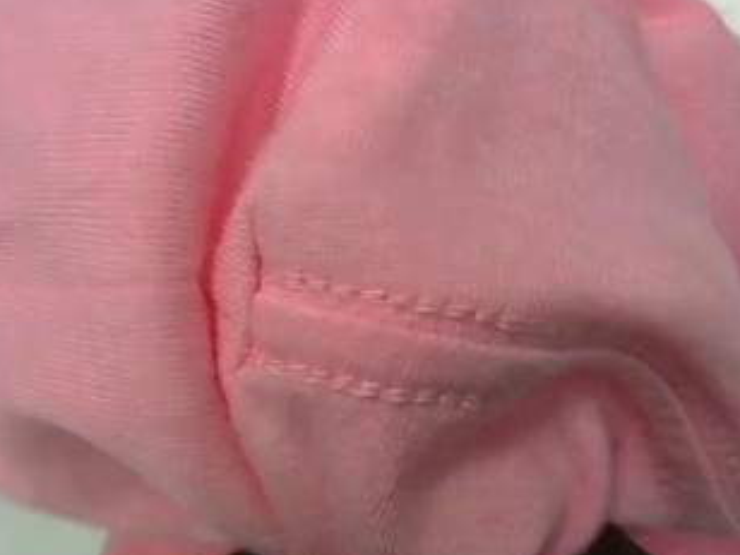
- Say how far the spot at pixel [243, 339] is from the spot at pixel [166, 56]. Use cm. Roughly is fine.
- It comes to 3 centimeters.
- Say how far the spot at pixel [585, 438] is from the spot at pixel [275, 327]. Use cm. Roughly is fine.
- It comes to 3 centimeters.
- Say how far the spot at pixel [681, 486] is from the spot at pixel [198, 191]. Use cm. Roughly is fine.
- It comes to 6 centimeters.
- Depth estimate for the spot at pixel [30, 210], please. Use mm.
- About 94 millimeters from the camera.
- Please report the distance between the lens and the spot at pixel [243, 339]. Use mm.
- 88 millimeters, roughly.
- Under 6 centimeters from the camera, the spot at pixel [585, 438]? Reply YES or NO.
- NO
